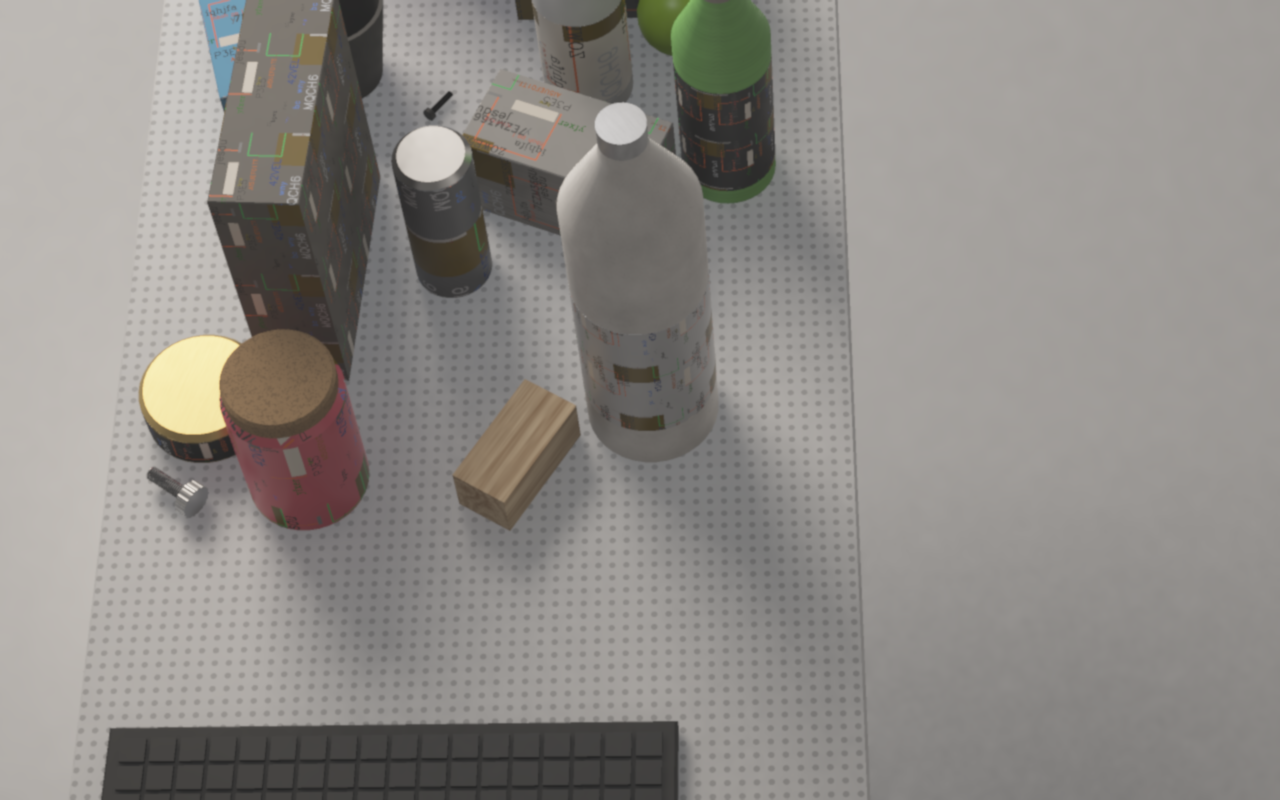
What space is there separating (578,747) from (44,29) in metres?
1.589

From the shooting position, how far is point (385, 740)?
1.760m

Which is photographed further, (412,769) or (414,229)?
(414,229)

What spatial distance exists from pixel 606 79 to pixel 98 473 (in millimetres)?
981

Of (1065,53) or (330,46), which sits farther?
(1065,53)

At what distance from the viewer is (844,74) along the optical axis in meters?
2.977

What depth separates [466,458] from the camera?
1.839 metres

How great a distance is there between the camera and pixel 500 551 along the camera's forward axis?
184.4 centimetres

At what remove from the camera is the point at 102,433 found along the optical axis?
2802mm

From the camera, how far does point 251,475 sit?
1814 mm

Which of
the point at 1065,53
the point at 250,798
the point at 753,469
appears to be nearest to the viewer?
the point at 250,798

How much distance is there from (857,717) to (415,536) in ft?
1.035

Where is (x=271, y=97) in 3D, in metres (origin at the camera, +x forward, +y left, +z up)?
(1.792, 0.233, 0.191)

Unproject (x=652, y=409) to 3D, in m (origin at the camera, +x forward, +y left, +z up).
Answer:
(1.816, -0.008, -0.006)

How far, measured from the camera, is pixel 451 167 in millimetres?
1843

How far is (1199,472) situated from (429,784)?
3.859ft

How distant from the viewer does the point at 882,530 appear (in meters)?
2.688
